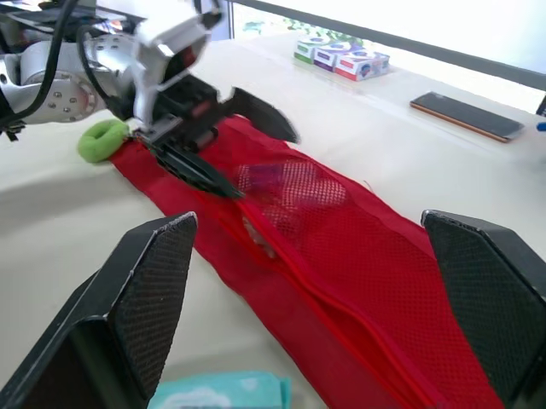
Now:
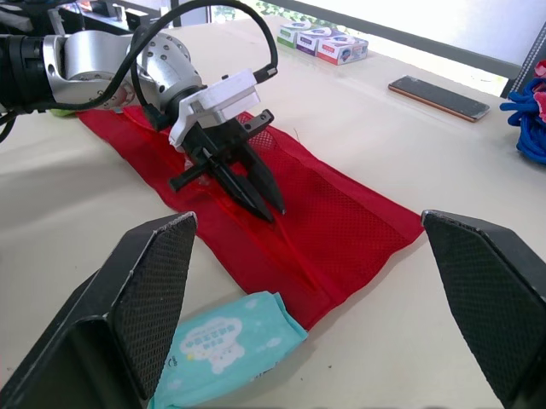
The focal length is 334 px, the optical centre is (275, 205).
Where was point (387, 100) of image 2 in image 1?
[409, 118]
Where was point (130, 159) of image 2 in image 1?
[132, 184]
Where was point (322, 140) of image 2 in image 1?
[337, 163]
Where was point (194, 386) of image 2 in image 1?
out of view
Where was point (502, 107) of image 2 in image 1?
[539, 127]
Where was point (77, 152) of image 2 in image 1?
[79, 175]
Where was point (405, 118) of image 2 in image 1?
[429, 138]
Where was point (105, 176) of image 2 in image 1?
[104, 202]
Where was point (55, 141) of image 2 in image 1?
[59, 164]
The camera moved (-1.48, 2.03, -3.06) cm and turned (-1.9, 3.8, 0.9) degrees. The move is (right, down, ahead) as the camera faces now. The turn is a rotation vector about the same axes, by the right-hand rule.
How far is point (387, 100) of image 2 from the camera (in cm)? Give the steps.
Same point in image 1: (409, 118)
Lens distortion: small
Without the rotation = (409, 118) rotated by (1.9, -3.8, -0.9) degrees = (384, 106)
Shift in y = 106 - 100 = 6 px, too small to triangulate
Depth by eye ≈ 55.3 cm
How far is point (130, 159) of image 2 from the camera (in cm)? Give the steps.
Same point in image 1: (132, 184)
Lens distortion: small
Without the rotation = (132, 184) rotated by (1.9, -3.8, -0.9) degrees = (104, 175)
Shift in x = 104 - 130 = -26 px
Pixels from centre = 104 - 275 = -171 px
Depth = (focal length * move right - pixels from centre * move ahead) / shift = (334 * (-1.48) - (-171) * (-3.06)) / (-26) = (-494.32 - 523.26) / (-26) = -1017.58 / (-26) = 39.1 cm
